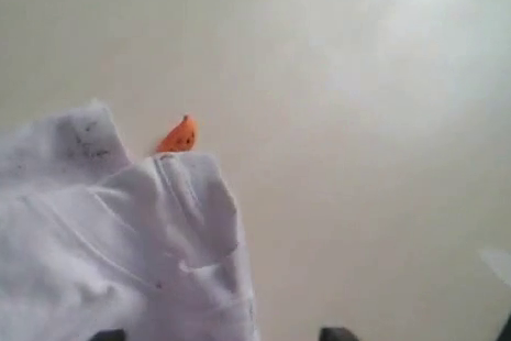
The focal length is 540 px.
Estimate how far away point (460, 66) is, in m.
0.378
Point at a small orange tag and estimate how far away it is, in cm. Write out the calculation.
Position in the image: (178, 134)
Opposite edges: (171, 131), (190, 150)
Size in pixels = sqrt((190 - 171)^2 + (150 - 131)^2) = 27 px
True size ≈ 1.5 cm
Distance = focal length * true size / size in pixels = 540 * 1.5 / 27 = 30.0 cm
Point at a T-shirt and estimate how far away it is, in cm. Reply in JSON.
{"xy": [34, 294], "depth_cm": 23.6}
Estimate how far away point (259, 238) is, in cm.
29.7
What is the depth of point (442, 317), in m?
0.327
